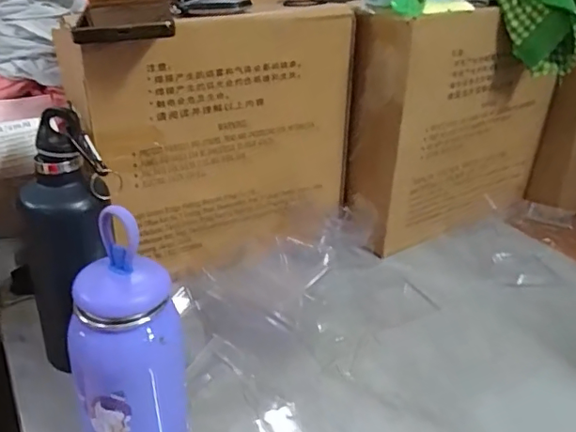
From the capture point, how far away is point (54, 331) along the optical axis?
0.720 metres

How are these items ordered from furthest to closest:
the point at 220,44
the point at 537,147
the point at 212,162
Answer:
the point at 537,147, the point at 212,162, the point at 220,44

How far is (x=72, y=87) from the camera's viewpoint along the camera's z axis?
0.570 meters

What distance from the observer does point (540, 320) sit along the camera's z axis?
0.575 metres

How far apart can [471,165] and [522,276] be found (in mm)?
145

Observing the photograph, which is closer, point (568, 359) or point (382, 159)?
point (568, 359)

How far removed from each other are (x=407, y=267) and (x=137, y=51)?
1.233 feet

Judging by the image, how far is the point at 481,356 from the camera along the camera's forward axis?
20.53 inches

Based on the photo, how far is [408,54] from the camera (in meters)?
0.537

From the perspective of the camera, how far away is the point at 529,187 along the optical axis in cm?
76.9

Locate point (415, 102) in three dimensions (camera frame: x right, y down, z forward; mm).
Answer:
(133, -119, 574)

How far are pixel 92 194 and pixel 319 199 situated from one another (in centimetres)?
30.0

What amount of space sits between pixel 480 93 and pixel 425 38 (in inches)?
4.97

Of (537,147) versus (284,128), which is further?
(537,147)

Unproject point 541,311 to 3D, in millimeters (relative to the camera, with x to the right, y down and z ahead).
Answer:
(261, 98, 588)

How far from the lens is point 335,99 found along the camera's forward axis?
597 mm

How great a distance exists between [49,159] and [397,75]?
1.130ft

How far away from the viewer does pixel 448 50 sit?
1.885 feet

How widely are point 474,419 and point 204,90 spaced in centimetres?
37.1

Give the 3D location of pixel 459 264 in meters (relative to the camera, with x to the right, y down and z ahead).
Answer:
(0.198, 0.055, 0.648)

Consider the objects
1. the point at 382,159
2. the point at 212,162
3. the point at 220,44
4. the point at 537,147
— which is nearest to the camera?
the point at 220,44

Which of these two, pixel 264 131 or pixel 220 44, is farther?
pixel 264 131

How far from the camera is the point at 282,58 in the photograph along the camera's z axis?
543 mm
